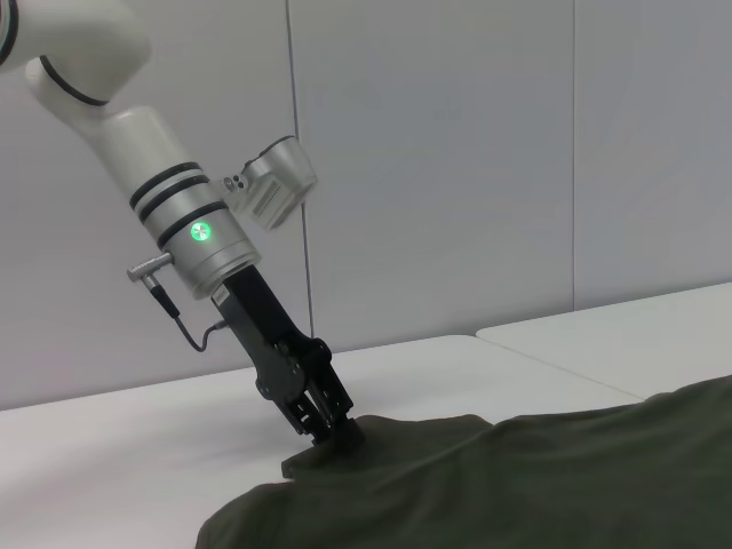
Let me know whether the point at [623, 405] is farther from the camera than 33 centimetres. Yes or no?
Yes.
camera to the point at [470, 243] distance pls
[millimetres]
928 millimetres.
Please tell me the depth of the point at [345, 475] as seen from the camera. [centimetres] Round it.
49 centimetres.
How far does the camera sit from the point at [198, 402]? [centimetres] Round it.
71 centimetres.
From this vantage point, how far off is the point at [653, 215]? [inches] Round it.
41 inches.
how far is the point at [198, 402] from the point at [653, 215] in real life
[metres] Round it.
0.72 metres.
